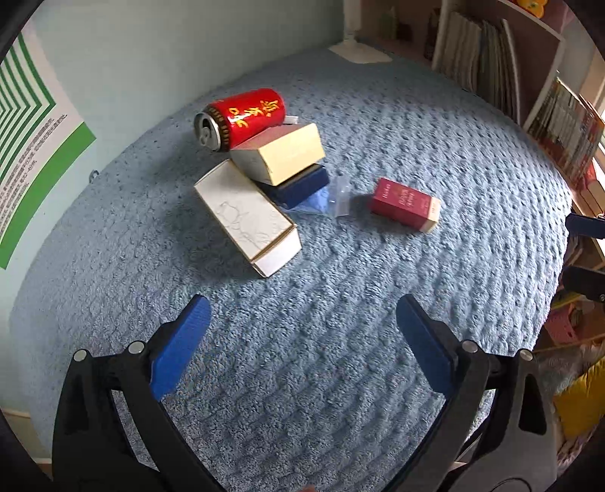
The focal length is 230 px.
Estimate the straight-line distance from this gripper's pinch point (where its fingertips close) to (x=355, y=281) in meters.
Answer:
0.101

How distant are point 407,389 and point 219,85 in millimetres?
608

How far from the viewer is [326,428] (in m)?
0.163

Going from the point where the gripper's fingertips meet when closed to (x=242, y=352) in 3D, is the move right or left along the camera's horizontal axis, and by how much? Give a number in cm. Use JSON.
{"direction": "left", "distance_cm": 5.7}

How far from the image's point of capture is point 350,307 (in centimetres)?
20.8

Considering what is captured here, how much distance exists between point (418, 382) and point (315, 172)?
0.225 m

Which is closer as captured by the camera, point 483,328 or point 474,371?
point 474,371

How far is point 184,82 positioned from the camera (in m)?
0.352

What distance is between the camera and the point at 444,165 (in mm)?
275

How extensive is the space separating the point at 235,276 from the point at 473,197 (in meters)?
0.312

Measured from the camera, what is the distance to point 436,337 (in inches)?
2.81

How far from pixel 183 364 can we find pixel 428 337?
0.100 m

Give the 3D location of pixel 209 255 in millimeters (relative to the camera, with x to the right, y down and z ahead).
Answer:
(-102, 19, 240)

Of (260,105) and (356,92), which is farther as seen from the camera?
(356,92)

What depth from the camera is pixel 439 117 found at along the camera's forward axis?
0.322m

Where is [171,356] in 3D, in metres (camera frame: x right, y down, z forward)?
(-0.051, 0.045, 0.071)

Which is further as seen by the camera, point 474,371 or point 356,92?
point 356,92

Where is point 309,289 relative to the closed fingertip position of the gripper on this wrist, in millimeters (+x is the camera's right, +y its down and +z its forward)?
(7, 14, 88)

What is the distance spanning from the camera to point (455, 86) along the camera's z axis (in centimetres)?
37.5

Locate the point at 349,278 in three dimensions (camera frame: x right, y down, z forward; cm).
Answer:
(4.5, 3.9, 22.0)

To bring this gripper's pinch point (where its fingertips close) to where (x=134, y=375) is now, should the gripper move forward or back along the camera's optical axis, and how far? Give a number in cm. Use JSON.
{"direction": "back", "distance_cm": 7.9}

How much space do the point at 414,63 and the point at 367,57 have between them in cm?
13.0

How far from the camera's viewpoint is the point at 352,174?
0.274 metres

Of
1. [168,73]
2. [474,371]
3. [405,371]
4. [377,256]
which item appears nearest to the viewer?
[474,371]

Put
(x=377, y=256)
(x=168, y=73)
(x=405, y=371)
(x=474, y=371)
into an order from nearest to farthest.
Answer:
(x=474, y=371), (x=405, y=371), (x=377, y=256), (x=168, y=73)

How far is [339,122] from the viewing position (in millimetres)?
321

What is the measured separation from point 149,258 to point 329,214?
22.5 centimetres
